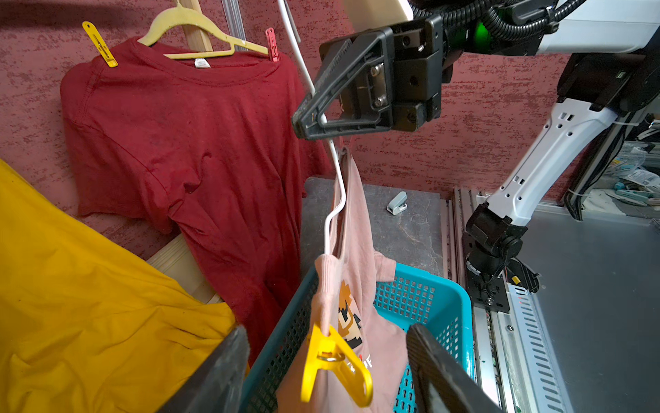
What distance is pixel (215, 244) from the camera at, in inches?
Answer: around 18.5 inches
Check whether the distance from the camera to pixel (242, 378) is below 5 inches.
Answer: yes
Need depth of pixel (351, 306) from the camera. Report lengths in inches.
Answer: around 11.8 inches
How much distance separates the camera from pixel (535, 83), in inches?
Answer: around 22.2 inches
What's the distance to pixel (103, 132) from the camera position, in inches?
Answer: around 15.6 inches
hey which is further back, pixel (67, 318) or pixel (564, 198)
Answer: pixel (564, 198)
